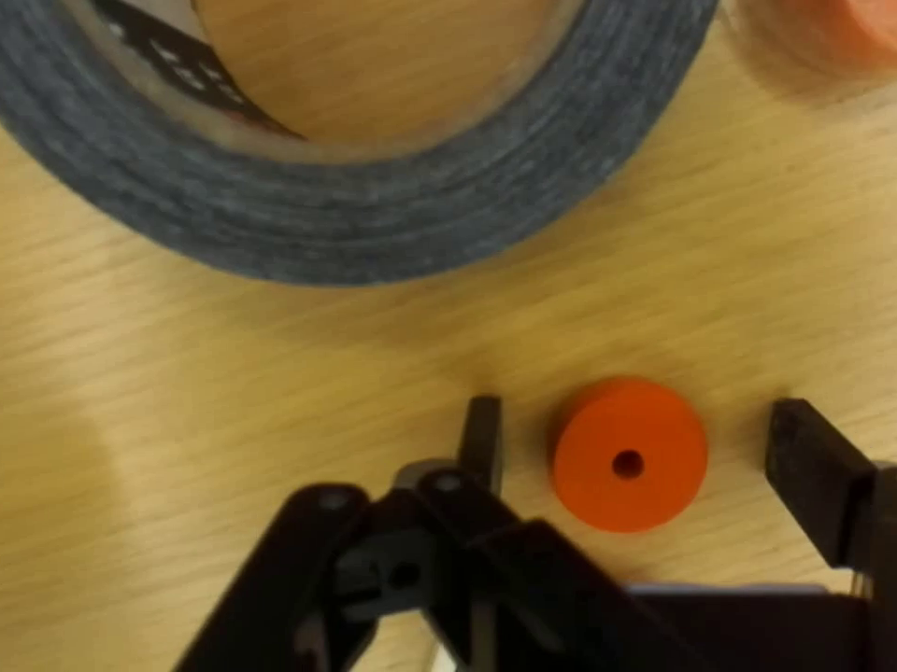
will need to grip the orange token, how wide is it
Use a full sentence.
From the image, the width of the orange token is estimated at 1.4 inches.
What's the depth of the black tape roll in this frame? Use a full sentence.
In camera coordinates, the black tape roll has a depth of 4.2 inches.
